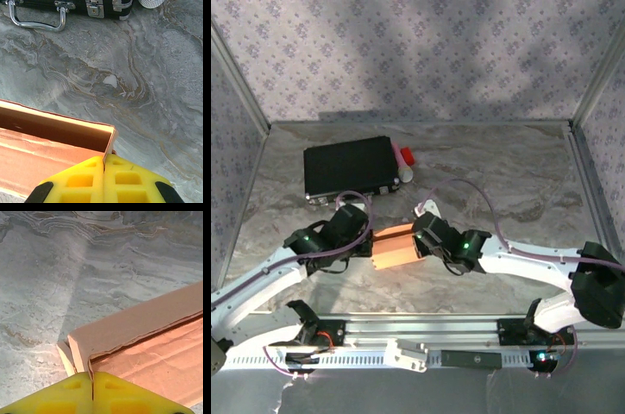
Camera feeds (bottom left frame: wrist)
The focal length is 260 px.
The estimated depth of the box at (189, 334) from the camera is 122 mm.
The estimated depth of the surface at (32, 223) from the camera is 208 mm.
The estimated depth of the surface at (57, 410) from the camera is 73 mm.
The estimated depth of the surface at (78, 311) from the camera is 218 mm.
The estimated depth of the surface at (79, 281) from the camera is 219 mm.
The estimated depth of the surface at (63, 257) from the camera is 215 mm.
